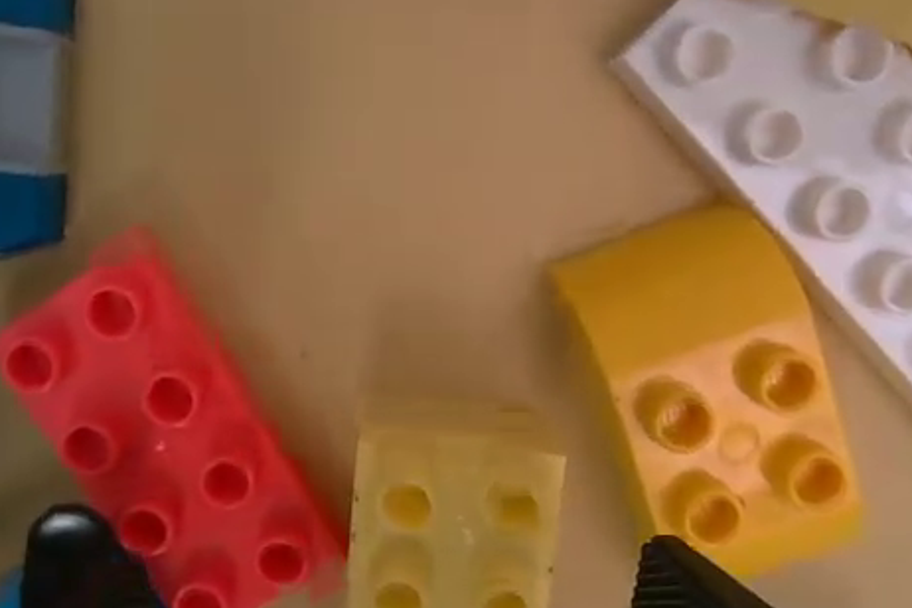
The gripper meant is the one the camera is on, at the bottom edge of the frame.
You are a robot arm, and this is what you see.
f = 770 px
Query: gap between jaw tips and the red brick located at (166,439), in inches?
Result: Roughly 2.0 inches
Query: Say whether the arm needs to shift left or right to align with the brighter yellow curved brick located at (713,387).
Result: Right
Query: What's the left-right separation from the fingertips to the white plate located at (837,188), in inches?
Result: Right 2.7 inches
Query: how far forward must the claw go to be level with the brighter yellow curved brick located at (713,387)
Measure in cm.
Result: Roughly 3.0 centimeters
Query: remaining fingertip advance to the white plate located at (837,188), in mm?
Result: Roughly 46 millimeters
